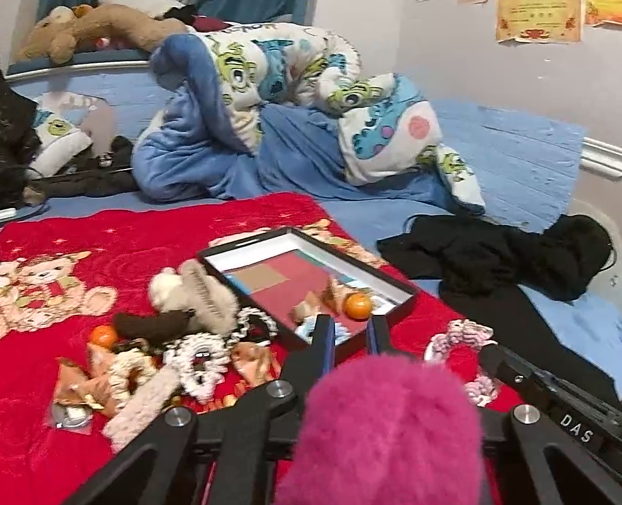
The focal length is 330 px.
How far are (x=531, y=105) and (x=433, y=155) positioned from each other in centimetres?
39.9

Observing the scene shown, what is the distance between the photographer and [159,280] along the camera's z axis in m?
0.442

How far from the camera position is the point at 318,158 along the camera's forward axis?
1.081m

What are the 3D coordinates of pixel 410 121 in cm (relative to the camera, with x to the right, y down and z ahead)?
(32.1, -43.0, 99.3)

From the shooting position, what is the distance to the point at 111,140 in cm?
119.6

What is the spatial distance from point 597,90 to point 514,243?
59.0 cm

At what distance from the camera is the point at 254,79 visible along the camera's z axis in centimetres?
96.6

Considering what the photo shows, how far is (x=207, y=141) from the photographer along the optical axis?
3.202 feet

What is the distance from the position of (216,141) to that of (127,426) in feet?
2.992

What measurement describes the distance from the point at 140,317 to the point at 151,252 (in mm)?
278

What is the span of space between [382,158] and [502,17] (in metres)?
0.737

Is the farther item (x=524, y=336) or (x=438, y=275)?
(x=438, y=275)

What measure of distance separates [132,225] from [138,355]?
1.684 feet

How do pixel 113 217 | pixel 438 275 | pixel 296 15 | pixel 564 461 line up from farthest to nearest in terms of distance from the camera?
pixel 296 15
pixel 113 217
pixel 438 275
pixel 564 461

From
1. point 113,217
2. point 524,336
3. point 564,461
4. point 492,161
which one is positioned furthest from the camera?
point 492,161

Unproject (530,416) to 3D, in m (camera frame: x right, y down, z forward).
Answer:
(0.053, 0.042, 0.062)

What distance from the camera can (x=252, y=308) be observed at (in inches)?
16.22

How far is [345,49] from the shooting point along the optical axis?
1197mm

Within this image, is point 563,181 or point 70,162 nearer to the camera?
point 563,181

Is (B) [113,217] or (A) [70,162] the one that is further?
(A) [70,162]

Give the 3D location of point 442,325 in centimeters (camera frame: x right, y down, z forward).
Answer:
(19.4, 11.1, 46.1)

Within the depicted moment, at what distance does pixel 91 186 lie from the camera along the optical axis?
934 millimetres

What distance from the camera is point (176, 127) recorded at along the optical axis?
2.987ft
